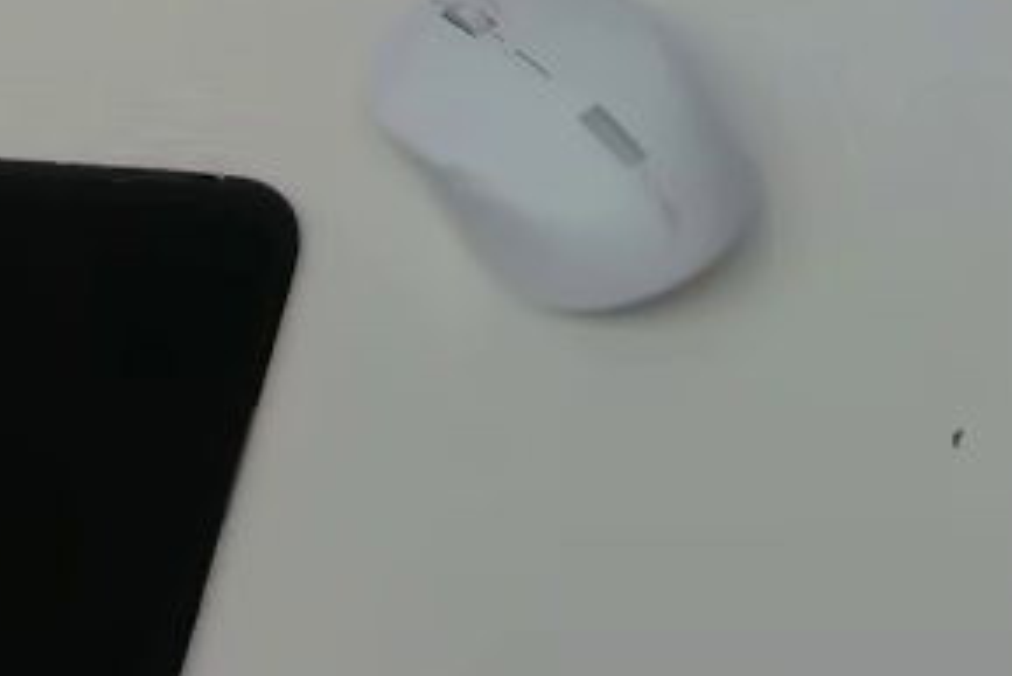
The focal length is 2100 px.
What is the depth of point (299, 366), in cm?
44.6
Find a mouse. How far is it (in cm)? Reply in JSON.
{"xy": [569, 141], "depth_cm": 43.6}
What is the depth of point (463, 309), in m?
0.45
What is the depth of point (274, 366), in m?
0.45
